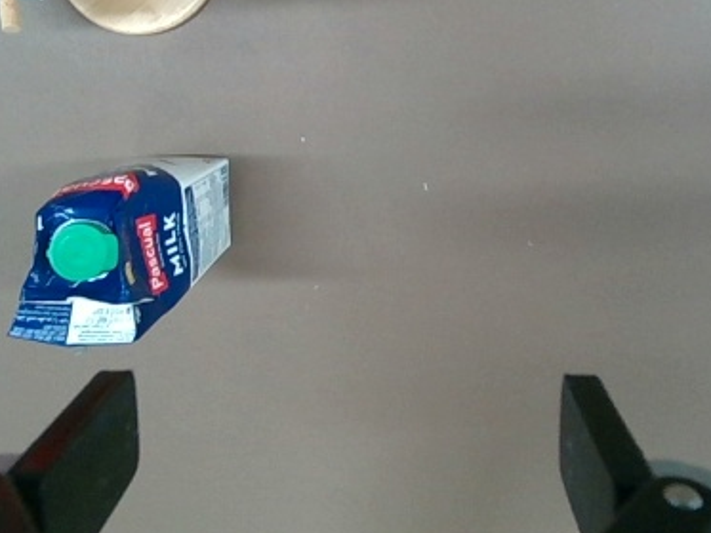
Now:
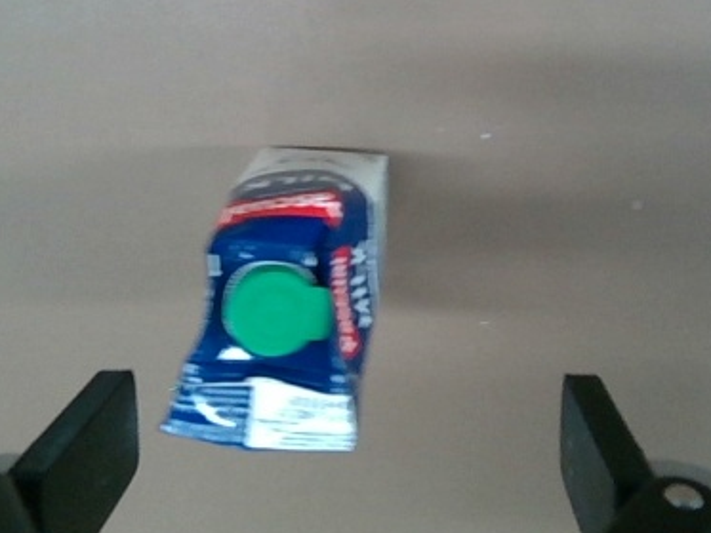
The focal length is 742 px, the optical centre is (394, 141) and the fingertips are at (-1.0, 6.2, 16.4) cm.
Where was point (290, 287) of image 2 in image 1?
[91, 235]
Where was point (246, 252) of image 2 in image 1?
[65, 214]
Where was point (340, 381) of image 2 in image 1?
[126, 294]
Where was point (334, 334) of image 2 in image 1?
[127, 268]
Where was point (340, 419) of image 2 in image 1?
[126, 321]
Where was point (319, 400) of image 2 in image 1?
[113, 309]
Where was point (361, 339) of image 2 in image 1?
[171, 282]
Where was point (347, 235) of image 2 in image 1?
[156, 206]
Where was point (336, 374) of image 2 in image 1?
[123, 290]
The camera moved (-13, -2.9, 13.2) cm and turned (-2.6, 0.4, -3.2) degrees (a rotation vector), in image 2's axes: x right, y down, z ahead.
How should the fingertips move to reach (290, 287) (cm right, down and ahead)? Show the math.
In image 1: (91, 235)
Lens distortion: small
With the camera's turn undone = (91, 235) rotated by (2.6, -0.4, 3.2) degrees = (82, 184)
Parallax in x = 82 - 290 = -208 px
Pixels from centre = 82 - 394 = -312 px
Depth = (focal length * move right - pixels from centre * move ahead) / parallax = (742 * (-13) - (-312) * 13.2) / (-208) = (-9646 - (-4118.4)) / (-208) = -5527.6 / (-208) = 26.6 cm
Right of the camera = (x - centre x) * depth / focal length = (290 - 394) * 26.6 / 742 = -3.7 cm
Down from the camera = (y - centre y) * depth / focal length = (287 - 141) * 26.6 / 742 = 5.2 cm
From the fingertips = (right, down, depth) - fingertips = (-3.7, 5.2, 26.6) - (-1.0, 6.2, 16.4) = (-2.7, -1.0, 10.2) cm
Between the fingers? no
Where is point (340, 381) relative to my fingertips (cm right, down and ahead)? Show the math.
In image 1: (126, 294)
Lens distortion: small
With the camera's turn undone = (126, 294) rotated by (2.6, -0.4, 3.2) degrees = (115, 244)
Parallax in x = 115 - 340 = -225 px
Pixels from centre = 115 - 394 = -279 px
Depth = (focal length * move right - pixels from centre * move ahead) / parallax = (742 * (-13) - (-279) * 13.2) / (-225) = (-9646 - (-3682.8)) / (-225) = -5963.2 / (-225) = 26.5 cm
Right of the camera = (x - centre x) * depth / focal length = (340 - 394) * 26.5 / 742 = -1.9 cm
Down from the camera = (y - centre y) * depth / focal length = (381 - 141) * 26.5 / 742 = 8.6 cm
From the fingertips = (right, down, depth) - fingertips = (-1.9, 8.6, 26.5) - (-1.0, 6.2, 16.4) = (-0.9, 2.4, 10.1) cm
Between the fingers? no
